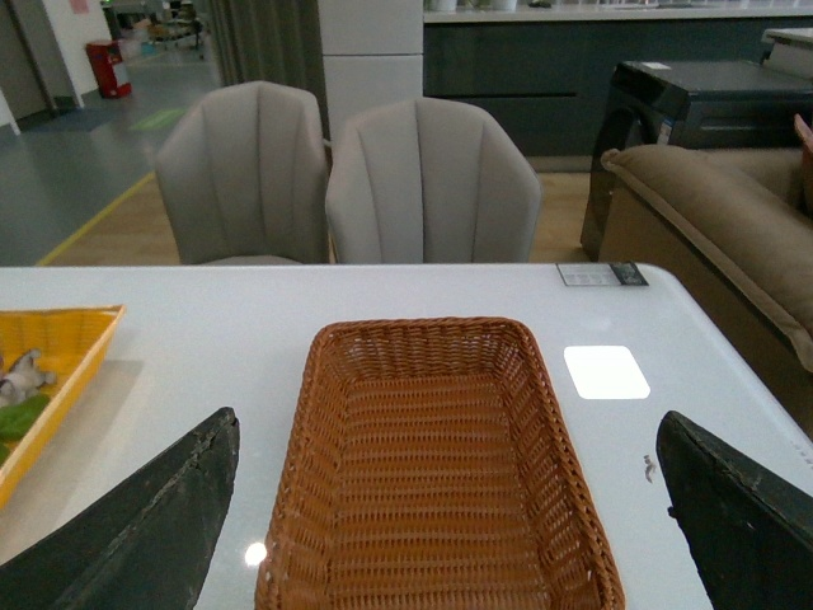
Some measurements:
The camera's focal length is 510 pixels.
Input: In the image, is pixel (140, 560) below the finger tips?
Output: yes
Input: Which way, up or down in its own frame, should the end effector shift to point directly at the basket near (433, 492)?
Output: down
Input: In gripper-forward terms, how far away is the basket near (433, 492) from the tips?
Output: 9.4 inches
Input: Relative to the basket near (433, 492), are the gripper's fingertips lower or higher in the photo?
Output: higher
